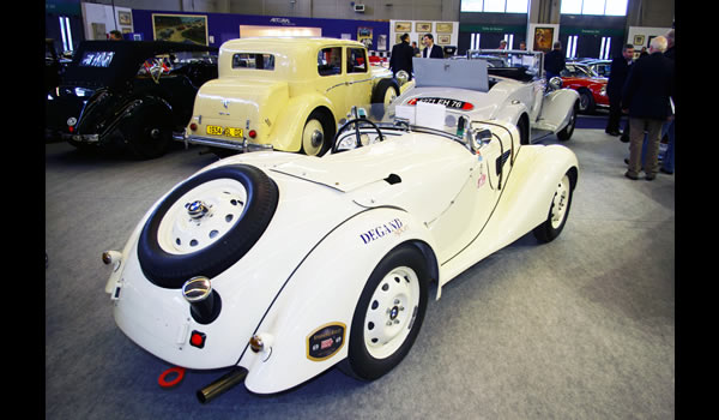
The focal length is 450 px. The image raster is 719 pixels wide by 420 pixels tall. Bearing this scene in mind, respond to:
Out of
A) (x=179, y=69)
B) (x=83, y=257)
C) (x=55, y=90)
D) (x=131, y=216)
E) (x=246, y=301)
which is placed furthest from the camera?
(x=179, y=69)

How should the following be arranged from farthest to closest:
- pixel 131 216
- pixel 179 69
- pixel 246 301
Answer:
pixel 179 69 > pixel 131 216 > pixel 246 301

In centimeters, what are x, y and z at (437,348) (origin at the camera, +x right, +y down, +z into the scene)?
(42, 74, 240)

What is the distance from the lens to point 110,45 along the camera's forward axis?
6.64 metres

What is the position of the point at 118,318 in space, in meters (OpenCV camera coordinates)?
(-1.06, 0.47, 1.97)

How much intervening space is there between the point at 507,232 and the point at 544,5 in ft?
72.9

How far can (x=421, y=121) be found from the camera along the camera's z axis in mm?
3086

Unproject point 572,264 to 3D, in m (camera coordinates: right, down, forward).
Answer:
(1.59, 0.41, 3.38)

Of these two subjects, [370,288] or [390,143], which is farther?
[390,143]

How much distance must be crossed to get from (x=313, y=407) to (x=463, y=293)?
1.33m

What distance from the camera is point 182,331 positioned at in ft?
5.78

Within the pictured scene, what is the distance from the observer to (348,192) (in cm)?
212

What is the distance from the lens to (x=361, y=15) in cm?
2269

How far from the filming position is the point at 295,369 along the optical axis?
1.68 m

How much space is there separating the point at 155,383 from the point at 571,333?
2206mm

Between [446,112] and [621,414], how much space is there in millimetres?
2145

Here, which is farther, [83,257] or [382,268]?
[83,257]

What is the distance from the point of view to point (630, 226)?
4.16m

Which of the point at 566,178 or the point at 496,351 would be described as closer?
the point at 496,351

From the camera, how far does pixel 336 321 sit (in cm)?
177

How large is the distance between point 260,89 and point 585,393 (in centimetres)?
489

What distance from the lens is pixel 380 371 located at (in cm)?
208

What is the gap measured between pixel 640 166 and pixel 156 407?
19.5ft
